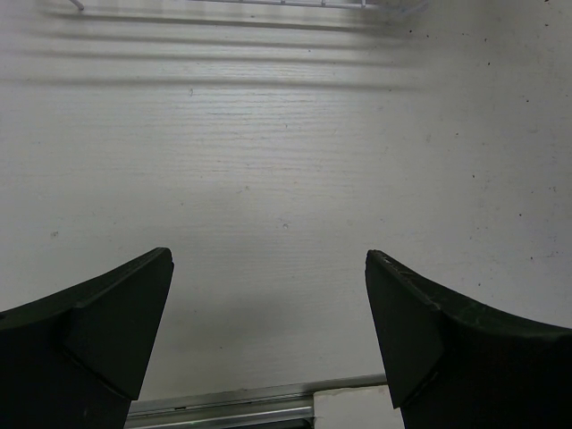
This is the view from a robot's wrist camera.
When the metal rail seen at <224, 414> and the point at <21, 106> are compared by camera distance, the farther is the metal rail seen at <224, 414>.
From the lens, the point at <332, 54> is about 10.9 inches away.
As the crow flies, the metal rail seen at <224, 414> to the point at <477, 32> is 15.0 inches.
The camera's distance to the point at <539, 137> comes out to 12.3 inches.
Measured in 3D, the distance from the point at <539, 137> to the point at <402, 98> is 5.4 inches.
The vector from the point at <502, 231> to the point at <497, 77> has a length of 5.3 inches.
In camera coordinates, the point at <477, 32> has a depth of 11.7 inches.
